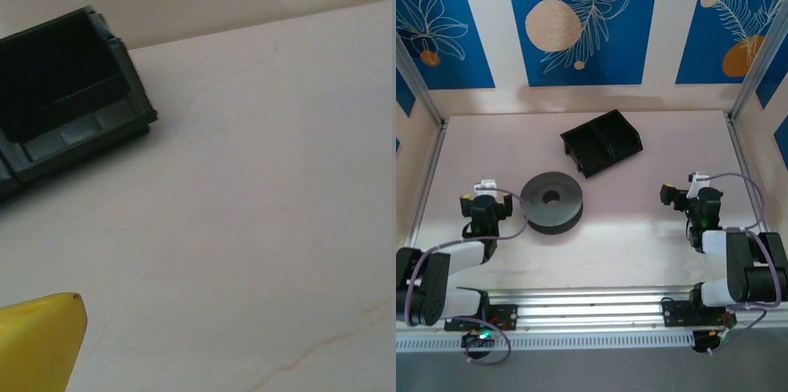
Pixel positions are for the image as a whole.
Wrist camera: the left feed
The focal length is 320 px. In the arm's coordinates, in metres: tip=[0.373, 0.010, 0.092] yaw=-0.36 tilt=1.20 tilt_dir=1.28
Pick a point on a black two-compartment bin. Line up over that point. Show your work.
Black two-compartment bin: at (86, 135)
Spot straight below the gripper: (274, 375)
Error right in the picture ≈ -0.139 m
Error up in the picture ≈ 0.172 m
Picture right, in the arm's axes = (cos(yaw), sin(yaw)) = (cos(-0.36), sin(-0.36)) = (0.936, -0.352)
Picture up, in the arm's axes = (-sin(yaw), cos(yaw)) = (0.352, 0.936)
Move = error right × picture right + error up × picture up = -0.139 × (0.936, -0.352) + 0.172 × (0.352, 0.936) = (-0.070, 0.210) m
Target = tip + move = (0.373, 0.010) + (-0.070, 0.210) = (0.303, 0.220) m
Length of the move = √((-0.070)² + 0.210²) = 0.221 m
Lined up before moving (within 0.02 m)? 0.221 ≥ 0.02, so no
